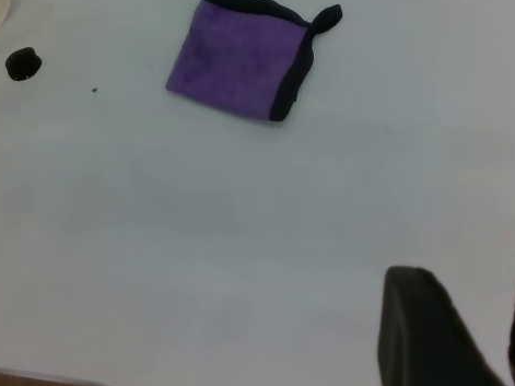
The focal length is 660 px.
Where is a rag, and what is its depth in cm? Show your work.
Pixel: (241, 59)
Opposite edges: (191, 23), (308, 70)
Size in pixels = √((308 - 191)² + (70 - 23)²) = 126 px
Real size ≈ 12.0 cm
Distance = focal length · real size / size in pixels = 660 · 12.0 / 126 = 62.9 cm
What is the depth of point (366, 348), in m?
0.46
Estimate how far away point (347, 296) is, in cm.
48.1
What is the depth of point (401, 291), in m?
0.11
